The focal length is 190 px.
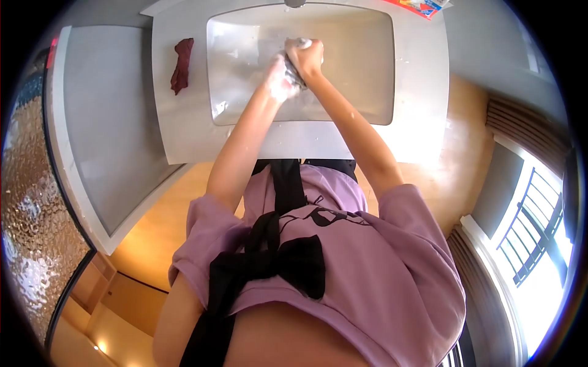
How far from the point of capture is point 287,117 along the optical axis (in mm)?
441

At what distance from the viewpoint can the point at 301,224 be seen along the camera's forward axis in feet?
0.85

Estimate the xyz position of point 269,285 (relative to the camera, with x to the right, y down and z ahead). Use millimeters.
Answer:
(-20, 94, 179)

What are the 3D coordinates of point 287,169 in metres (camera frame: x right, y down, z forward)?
(-0.003, -0.059, 0.435)

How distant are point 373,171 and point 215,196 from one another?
0.860 ft

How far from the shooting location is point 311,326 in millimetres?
147

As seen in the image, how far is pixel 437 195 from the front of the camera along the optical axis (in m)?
1.37

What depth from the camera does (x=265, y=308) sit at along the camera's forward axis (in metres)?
0.16

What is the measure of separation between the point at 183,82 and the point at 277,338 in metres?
0.51

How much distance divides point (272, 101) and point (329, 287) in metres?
0.28

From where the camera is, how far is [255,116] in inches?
11.13

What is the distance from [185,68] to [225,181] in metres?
0.31

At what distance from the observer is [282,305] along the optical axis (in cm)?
16.5

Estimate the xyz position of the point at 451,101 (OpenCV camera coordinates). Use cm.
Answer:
(133.9, -77.1, 95.7)

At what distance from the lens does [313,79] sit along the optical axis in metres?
0.28

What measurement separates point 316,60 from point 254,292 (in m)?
0.37

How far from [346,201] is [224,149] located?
269 millimetres

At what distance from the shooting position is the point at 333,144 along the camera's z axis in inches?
17.56
